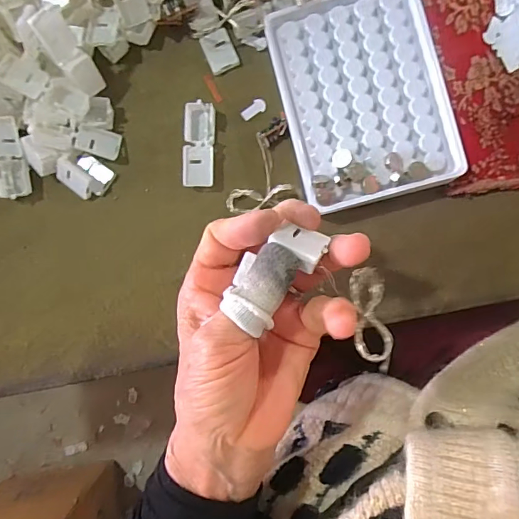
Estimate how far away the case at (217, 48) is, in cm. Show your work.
Opposite edges: (210, 32), (228, 71)
Physical size ≈ 2.9 cm
Size in the image = sqrt((228 - 210)^2 + (71 - 32)^2) = 43 px
Focal length ≈ 440 px
Depth = focal length * physical size / size in the image = 440 * 2.9 / 43 = 29.7 cm
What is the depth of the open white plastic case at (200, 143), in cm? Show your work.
Opposite edges: (200, 99), (197, 187)
Physical size ≈ 5.9 cm
Size in the image = sqrt((200 - 197)^2 + (187 - 99)^2) = 88 px
Depth = focal length * physical size / size in the image = 440 * 5.9 / 88 = 29.5 cm
